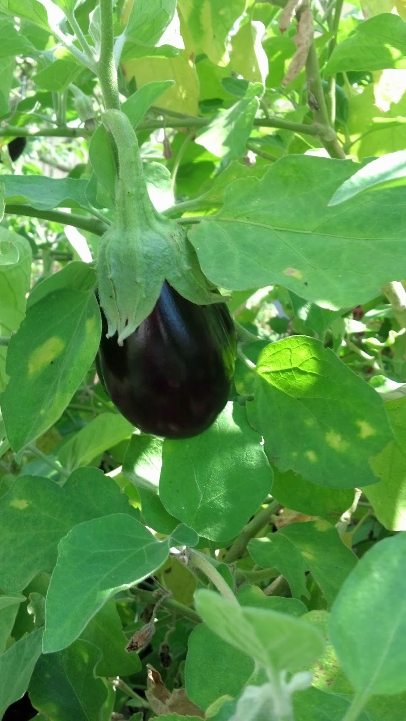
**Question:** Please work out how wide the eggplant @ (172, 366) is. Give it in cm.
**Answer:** Around 9.0 centimeters across.

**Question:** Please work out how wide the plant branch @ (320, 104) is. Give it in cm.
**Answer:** Around 1.1 centimeters across.

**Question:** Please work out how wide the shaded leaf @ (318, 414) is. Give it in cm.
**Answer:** Around 7.5 centimeters across.

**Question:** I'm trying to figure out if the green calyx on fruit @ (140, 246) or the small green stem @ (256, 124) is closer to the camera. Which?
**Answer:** The green calyx on fruit is nearer the lens.

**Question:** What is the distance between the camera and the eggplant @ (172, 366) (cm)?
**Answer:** Looks like 61.7 centimeters.

